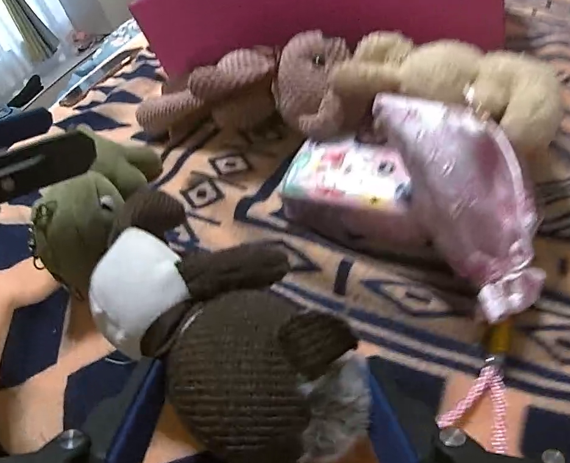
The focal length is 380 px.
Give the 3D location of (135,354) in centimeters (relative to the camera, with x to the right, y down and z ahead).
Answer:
(-5.2, 4.2, 11.8)

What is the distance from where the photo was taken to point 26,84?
181.5 centimetres

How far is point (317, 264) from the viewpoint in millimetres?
166

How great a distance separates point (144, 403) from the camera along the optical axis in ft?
0.28

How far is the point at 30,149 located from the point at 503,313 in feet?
0.59

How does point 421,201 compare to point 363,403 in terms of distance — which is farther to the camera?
point 421,201

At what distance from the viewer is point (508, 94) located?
128mm

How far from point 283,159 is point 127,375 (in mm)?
154

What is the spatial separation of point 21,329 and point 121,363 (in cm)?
9.9

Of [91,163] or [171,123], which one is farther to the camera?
[171,123]

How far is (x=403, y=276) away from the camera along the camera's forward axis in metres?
0.15

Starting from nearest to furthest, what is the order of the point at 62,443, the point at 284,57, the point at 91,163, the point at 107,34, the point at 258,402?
the point at 62,443 → the point at 258,402 → the point at 91,163 → the point at 284,57 → the point at 107,34

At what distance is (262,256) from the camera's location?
0.13 meters

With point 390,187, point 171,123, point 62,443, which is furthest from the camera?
point 171,123

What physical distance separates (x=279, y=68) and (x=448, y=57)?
9.3cm

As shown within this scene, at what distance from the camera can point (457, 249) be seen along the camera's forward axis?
0.12m

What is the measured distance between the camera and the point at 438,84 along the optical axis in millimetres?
148

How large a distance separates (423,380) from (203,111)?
221 mm

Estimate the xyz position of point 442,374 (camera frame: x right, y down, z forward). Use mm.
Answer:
(60, 51, 123)

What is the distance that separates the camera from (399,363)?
0.13 m

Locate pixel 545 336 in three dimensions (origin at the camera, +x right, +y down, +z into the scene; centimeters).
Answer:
(10.5, 3.8, 11.8)

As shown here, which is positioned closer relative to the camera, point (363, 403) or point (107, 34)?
point (363, 403)

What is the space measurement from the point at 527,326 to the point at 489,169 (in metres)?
0.06
